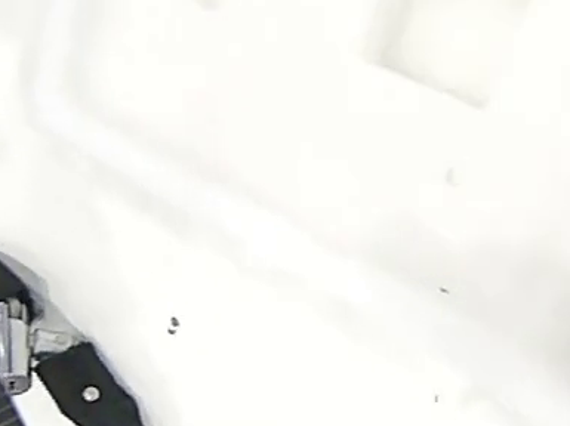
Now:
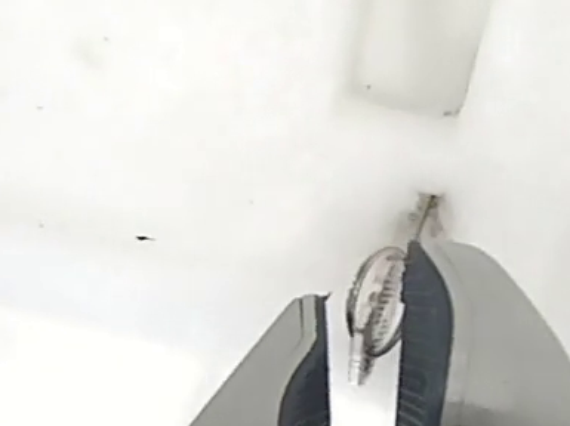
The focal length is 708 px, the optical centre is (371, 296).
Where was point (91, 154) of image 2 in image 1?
[428, 233]
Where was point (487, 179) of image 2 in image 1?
out of view
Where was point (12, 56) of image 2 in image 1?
[403, 168]
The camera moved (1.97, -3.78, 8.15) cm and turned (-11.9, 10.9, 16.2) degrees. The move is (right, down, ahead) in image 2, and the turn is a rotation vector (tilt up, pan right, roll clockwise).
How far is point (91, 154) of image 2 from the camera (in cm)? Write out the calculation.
Match in image 1: (428, 233)
Lens distortion: small
With the camera's turn undone = (428, 233) rotated by (11.9, -10.9, -16.2) degrees = (251, 86)
Parallax in x = 251 − 91 = 160 px
Pixels from centre = 251 − 371 = -120 px
Depth = (focal length × move right − pixels from centre × move ahead) / parallax = (708 × 1.97 − (-120) × 8.15) / 160 = (1394.76 − (-978)) / 160 = 2372.76 / 160 = 14.8 cm
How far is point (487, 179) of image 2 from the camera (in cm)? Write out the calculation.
Match in image 1: out of view, so can't triangulate
Depth ≈ 13.4 cm
